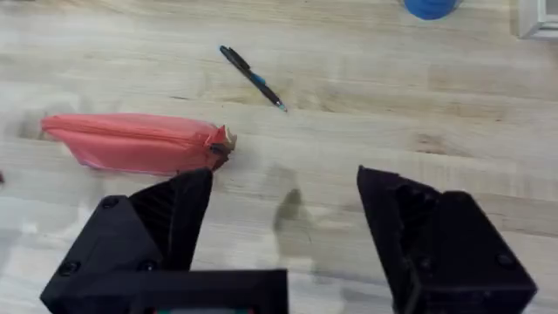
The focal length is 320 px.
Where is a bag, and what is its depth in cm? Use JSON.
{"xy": [131, 143], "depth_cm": 39.4}
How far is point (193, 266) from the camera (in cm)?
43.8
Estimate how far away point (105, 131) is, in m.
0.394
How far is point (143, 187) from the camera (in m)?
0.466
